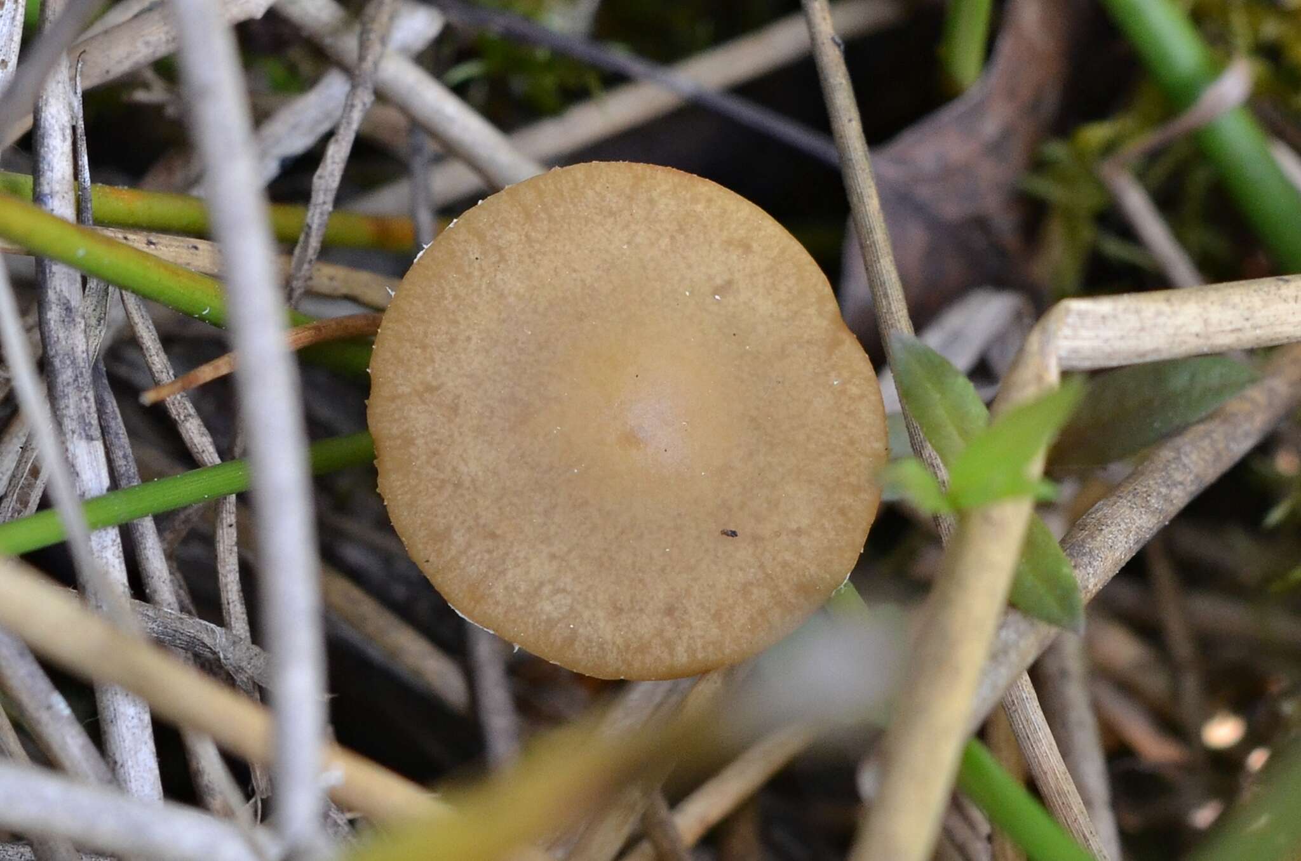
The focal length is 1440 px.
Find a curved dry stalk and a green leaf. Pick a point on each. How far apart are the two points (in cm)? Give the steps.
Curved dry stalk: pixel (78, 410), depth ≈ 7.8 cm
Green leaf: pixel (1145, 406), depth ≈ 8.2 cm
Offset in the image plane ≈ 5.9 cm
Depth offset = 8.2 − 7.8 = 0.4 cm
Total distance = √(offset in the image plane² + depth offset²) = √(5.9² + 0.4²) = 5.9 cm
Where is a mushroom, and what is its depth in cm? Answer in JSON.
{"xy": [626, 420], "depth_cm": 7.4}
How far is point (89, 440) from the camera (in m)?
0.078
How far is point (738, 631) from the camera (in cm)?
7.3
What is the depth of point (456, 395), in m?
0.074
